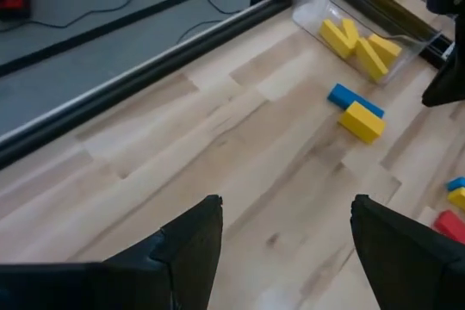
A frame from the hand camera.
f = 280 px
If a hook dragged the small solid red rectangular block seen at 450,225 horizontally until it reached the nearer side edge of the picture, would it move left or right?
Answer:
right
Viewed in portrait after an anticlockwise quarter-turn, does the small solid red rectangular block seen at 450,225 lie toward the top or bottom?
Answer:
top
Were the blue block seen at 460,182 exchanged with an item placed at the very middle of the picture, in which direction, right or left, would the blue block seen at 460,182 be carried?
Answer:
left
